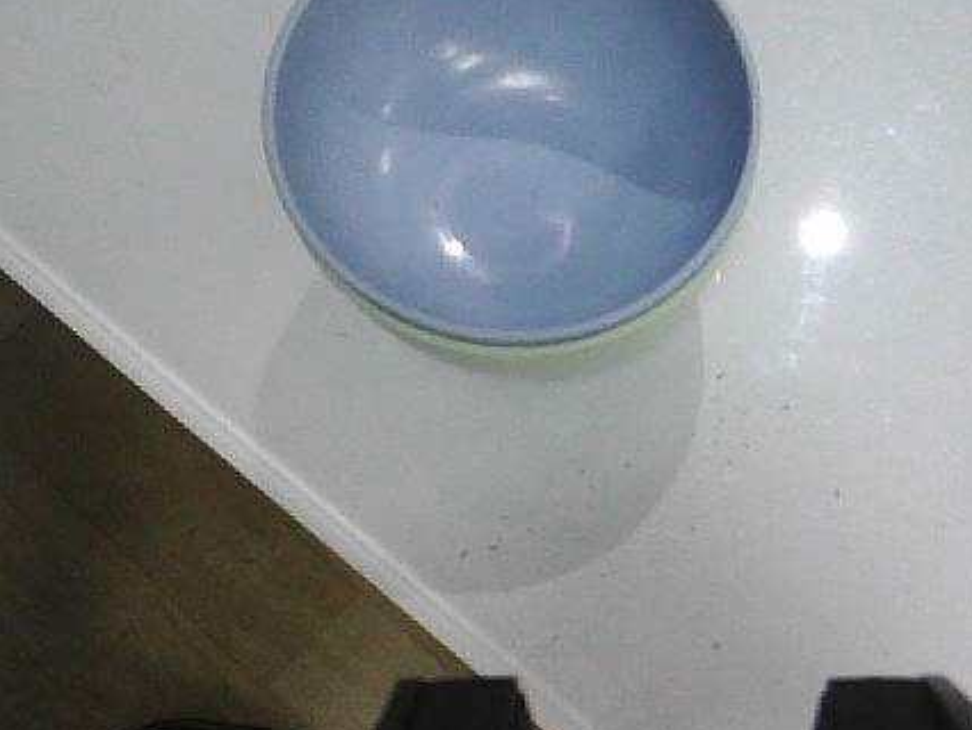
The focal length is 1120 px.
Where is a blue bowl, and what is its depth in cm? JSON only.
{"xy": [509, 124], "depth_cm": 36.7}
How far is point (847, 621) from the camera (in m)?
0.34
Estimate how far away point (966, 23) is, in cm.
41.6
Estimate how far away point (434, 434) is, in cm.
35.7
